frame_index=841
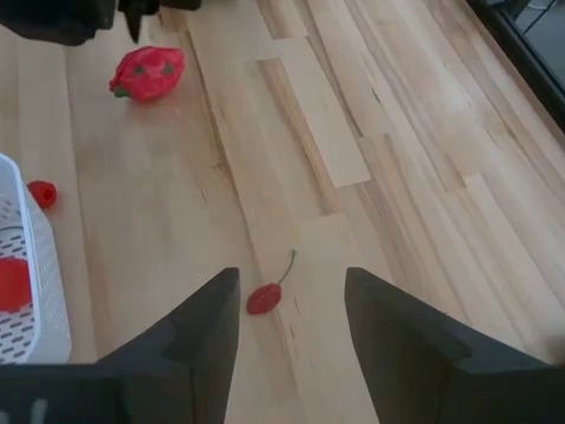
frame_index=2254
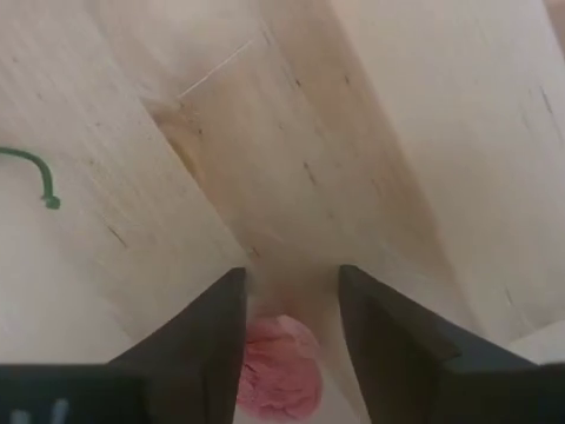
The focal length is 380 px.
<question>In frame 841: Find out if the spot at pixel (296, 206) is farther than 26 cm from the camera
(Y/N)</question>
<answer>Y</answer>
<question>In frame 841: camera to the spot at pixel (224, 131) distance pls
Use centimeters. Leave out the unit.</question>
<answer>38.4</answer>
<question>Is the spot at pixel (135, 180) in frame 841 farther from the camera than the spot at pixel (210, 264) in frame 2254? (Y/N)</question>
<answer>Y</answer>
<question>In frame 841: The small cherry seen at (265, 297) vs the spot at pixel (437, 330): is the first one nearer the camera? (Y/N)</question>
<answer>N</answer>
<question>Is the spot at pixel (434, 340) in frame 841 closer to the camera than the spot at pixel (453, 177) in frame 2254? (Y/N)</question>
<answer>Y</answer>
